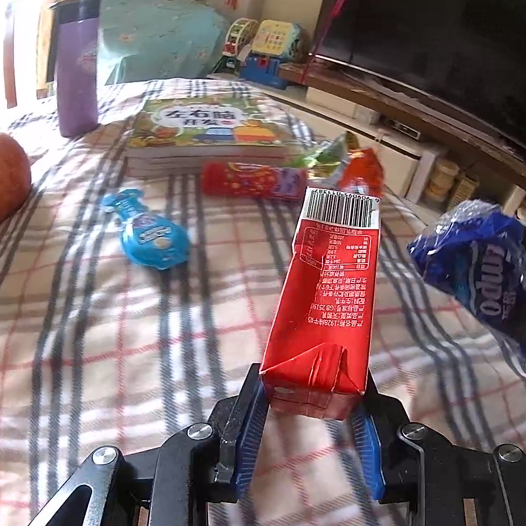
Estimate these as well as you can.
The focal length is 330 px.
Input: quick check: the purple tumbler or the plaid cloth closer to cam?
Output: the plaid cloth
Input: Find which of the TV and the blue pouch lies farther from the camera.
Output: the TV
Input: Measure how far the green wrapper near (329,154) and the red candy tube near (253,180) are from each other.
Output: 10.4 cm
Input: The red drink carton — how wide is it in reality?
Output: 2.9 cm
